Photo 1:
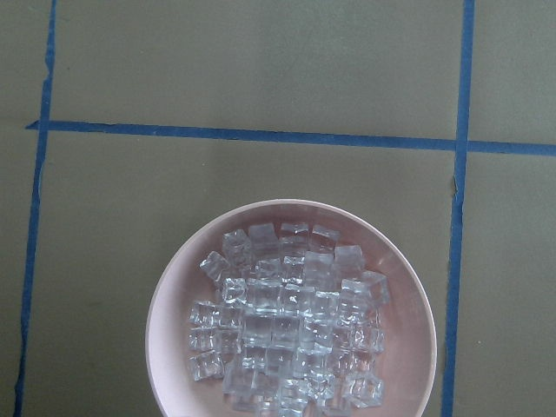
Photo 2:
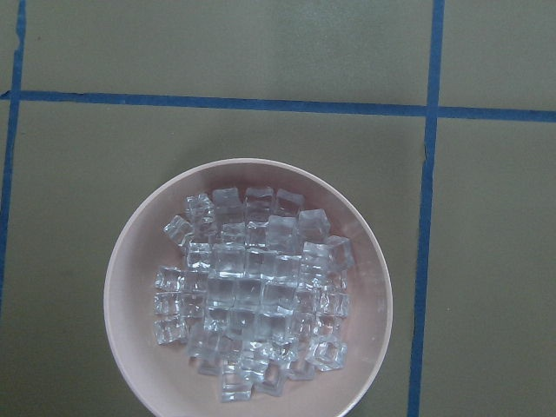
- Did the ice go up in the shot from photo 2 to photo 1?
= no
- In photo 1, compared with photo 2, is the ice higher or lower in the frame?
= lower
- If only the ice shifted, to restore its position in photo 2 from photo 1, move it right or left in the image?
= right
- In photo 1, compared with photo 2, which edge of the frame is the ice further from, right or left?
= right
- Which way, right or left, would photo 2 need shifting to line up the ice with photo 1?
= left
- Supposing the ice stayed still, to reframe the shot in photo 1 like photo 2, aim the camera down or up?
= down
